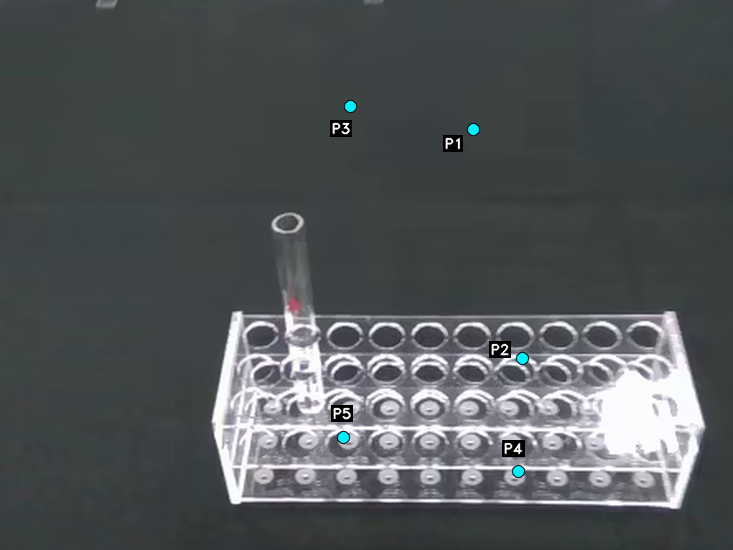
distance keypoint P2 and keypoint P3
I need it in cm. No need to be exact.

approx. 35 cm

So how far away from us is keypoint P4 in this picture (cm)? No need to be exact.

approx. 56 cm

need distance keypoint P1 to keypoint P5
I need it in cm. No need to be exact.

approx. 35 cm

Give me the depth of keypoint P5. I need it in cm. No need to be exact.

approx. 56 cm

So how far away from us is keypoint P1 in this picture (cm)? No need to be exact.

approx. 82 cm

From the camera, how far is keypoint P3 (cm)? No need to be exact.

approx. 84 cm

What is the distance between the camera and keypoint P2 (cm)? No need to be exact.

approx. 57 cm

